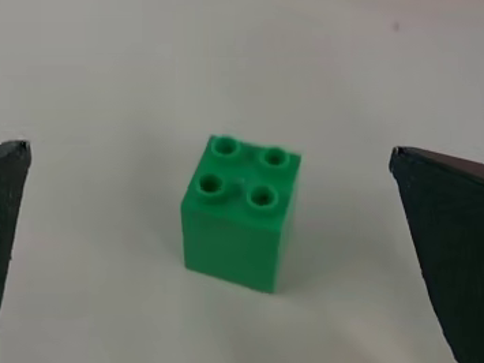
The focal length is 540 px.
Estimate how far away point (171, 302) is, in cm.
16.4
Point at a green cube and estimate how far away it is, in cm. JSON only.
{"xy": [240, 210], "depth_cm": 14.9}
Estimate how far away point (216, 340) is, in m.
0.154
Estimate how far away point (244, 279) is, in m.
0.162
